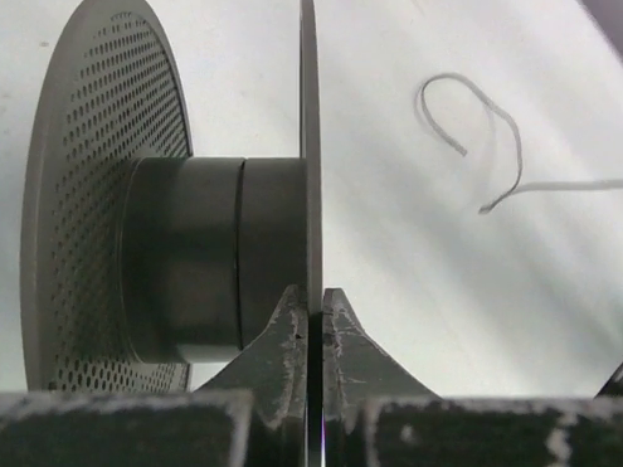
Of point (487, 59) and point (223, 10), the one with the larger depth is point (487, 59).
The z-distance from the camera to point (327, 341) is 10.3 centimeters.
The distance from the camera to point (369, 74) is 47.4 centimeters.
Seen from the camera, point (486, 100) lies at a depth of 52.1 centimeters.
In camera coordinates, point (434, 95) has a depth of 49.6 centimeters.
